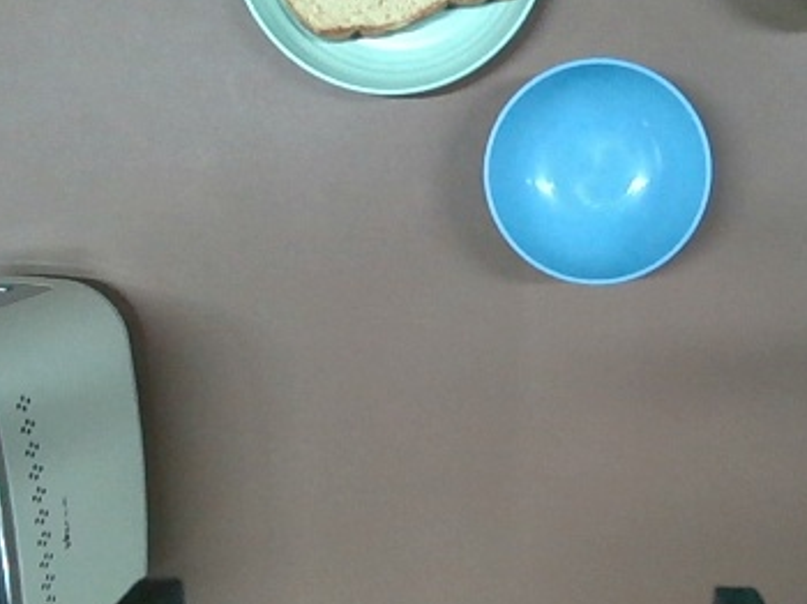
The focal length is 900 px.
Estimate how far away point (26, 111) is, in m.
0.598
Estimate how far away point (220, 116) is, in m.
0.593
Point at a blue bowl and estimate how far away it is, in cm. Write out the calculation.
Location: (598, 167)
Opposite edges: (485, 171), (711, 171)
Apparent size = 711 - 485 = 226 px
Physical size ~ 13.7 cm
Depth = focal length * physical size / apparent size = 900 * 13.7 / 226 = 54.6 cm
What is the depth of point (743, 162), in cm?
58.4
